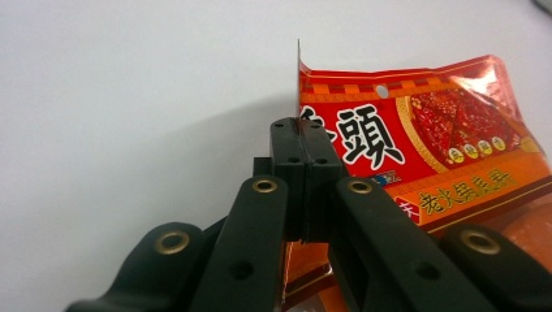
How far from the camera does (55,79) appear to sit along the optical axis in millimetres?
136

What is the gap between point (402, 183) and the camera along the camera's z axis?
0.12 metres

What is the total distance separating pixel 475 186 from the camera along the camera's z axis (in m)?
0.13

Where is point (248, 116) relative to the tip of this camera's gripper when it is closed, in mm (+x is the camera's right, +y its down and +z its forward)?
(-19, -16, 42)

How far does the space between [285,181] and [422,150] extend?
8.2cm

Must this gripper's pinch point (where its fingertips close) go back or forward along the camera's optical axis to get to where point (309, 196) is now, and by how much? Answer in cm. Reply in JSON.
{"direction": "back", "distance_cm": 2.3}

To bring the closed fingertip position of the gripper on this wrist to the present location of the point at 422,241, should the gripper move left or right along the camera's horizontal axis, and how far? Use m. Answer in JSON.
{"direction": "right", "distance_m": 0.025}

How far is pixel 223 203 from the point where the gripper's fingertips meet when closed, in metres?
0.04

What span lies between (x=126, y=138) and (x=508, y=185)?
0.587 feet

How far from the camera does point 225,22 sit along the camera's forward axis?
0.18 metres

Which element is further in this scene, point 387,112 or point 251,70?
point 251,70

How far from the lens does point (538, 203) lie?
0.13 m

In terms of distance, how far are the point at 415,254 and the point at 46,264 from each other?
0.384ft

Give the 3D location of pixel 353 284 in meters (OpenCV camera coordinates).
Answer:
(0.019, 0.032, 0.069)

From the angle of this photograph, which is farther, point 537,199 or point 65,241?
point 537,199

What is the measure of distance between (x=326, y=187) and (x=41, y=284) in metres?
0.10

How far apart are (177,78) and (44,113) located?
0.06 meters

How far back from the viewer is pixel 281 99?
0.16m

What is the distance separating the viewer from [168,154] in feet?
0.42

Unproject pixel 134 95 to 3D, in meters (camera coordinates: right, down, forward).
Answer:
(-0.071, -0.031, 0.142)

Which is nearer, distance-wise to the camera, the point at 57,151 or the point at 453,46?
the point at 57,151

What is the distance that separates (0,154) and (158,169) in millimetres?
61

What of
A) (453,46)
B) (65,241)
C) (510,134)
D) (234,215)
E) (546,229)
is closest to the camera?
(234,215)

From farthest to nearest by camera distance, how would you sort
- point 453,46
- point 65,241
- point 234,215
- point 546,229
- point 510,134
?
1. point 453,46
2. point 510,134
3. point 546,229
4. point 65,241
5. point 234,215

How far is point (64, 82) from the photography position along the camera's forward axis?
13.7 centimetres

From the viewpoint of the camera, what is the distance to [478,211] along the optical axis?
0.390 feet

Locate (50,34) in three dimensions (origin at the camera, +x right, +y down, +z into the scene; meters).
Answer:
(-0.121, -0.065, 0.150)
